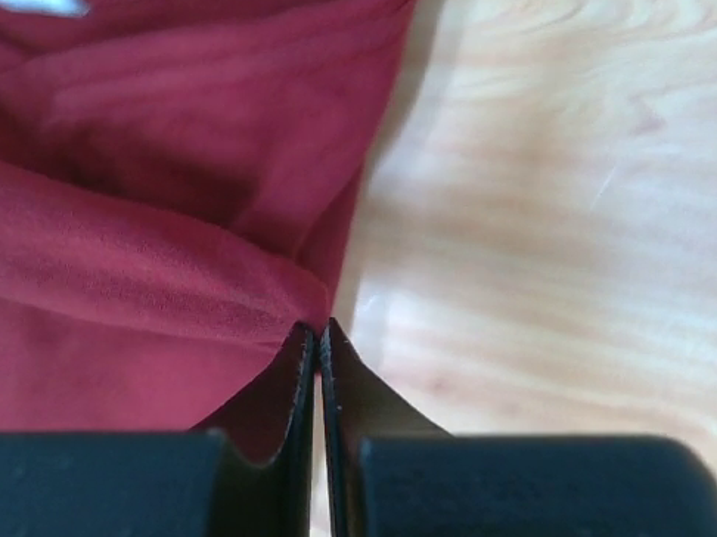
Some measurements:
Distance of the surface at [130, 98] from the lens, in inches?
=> around 6.4 inches
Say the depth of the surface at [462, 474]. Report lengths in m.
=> around 0.034 meters
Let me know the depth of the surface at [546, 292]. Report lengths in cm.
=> around 16.3 centimeters
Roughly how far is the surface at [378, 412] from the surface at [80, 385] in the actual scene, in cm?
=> around 17.1 centimeters
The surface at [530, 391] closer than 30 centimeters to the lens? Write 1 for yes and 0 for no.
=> 1
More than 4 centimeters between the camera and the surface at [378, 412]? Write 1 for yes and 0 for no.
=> 1
